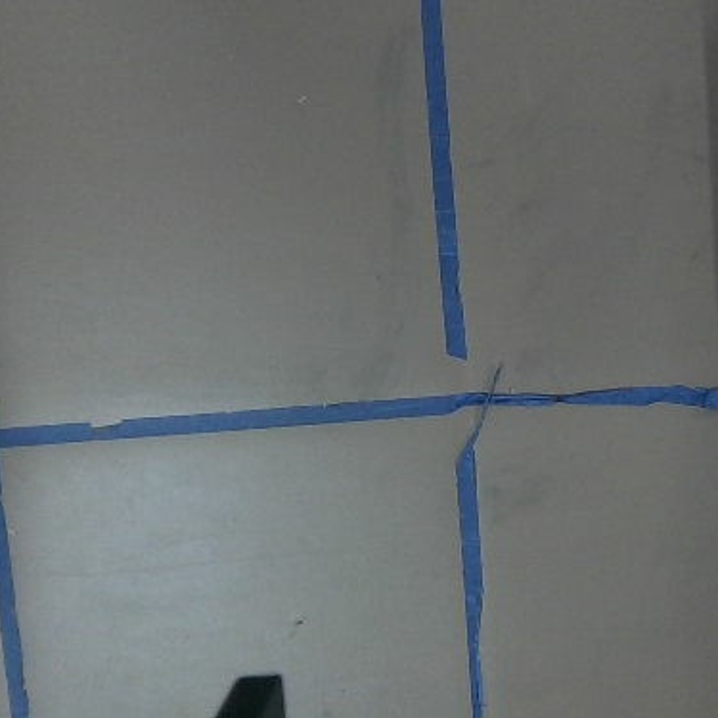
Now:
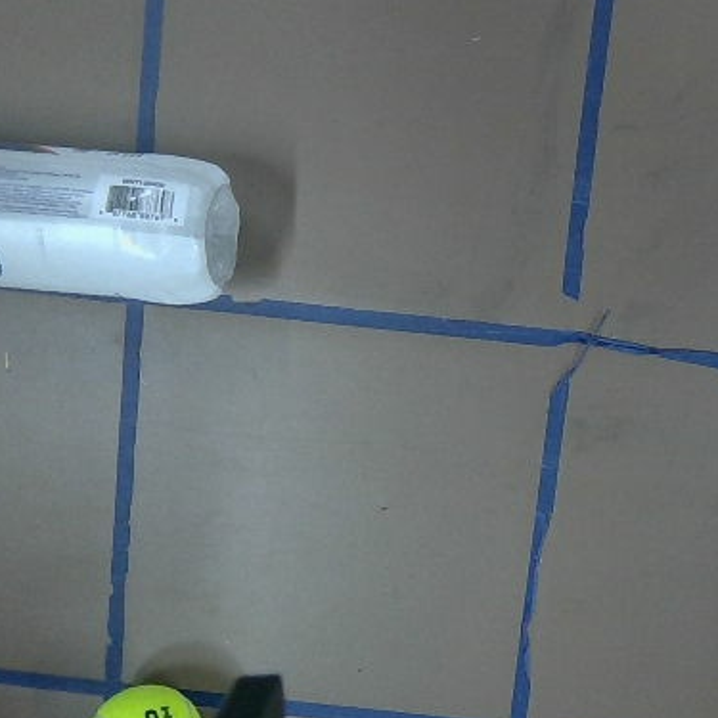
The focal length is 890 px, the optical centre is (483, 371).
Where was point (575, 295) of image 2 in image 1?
[461, 354]
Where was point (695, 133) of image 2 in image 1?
[558, 156]
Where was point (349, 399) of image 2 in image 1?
[238, 510]
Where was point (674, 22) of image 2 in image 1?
[512, 42]
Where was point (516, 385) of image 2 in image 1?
[417, 463]
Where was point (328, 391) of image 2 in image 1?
[214, 506]
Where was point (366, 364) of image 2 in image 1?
[250, 469]
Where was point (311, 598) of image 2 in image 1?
out of view
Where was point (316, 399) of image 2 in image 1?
[203, 516]
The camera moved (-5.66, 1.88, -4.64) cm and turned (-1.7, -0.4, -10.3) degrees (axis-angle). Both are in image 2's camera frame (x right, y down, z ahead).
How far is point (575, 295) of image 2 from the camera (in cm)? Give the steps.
Match in image 1: (461, 354)
Lens distortion: small
Without the rotation = (461, 354) rotated by (1.7, 0.4, 10.3) degrees = (473, 325)
Disparity in x = 473 - 575 = -102 px
Pixels from centre = 473 - 483 = -10 px
Depth = (focal length * move right - pixels from centre * move ahead) / disparity = (890 * (-5.66) - (-10) * (-4.64)) / (-102) = (-5037.4 - 46.4) / (-102) = -5083.8 / (-102) = 49.8 cm
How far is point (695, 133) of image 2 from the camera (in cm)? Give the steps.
Match in image 1: (558, 156)
Lens distortion: small
Without the rotation = (558, 156) rotated by (1.7, 0.4, 10.3) degrees = (605, 145)
Disparity in x = 605 - 695 = -90 px
Pixels from centre = 605 - 483 = 122 px
Depth = (focal length * move right - pixels from centre * move ahead) / disparity = (890 * (-5.66) - 122 * (-4.64)) / (-90) = (-5037.4 - (-566.08)) / (-90) = -4471.32 / (-90) = 49.7 cm
